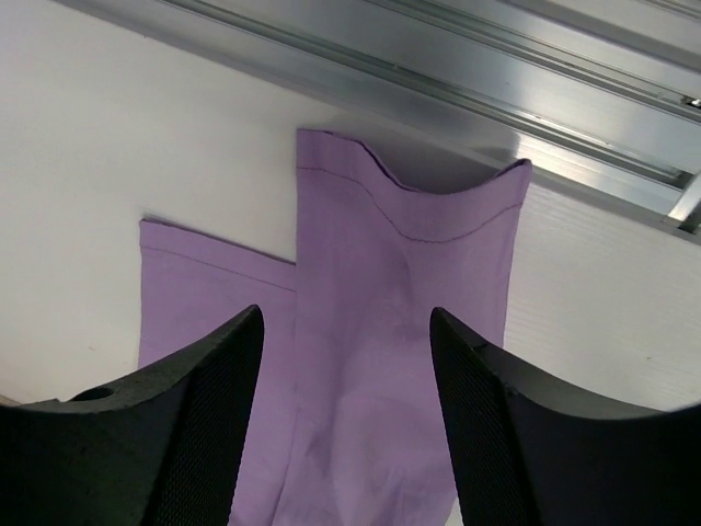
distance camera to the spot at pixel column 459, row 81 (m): 0.206
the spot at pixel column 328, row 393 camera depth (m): 0.297
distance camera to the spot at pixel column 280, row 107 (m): 0.217
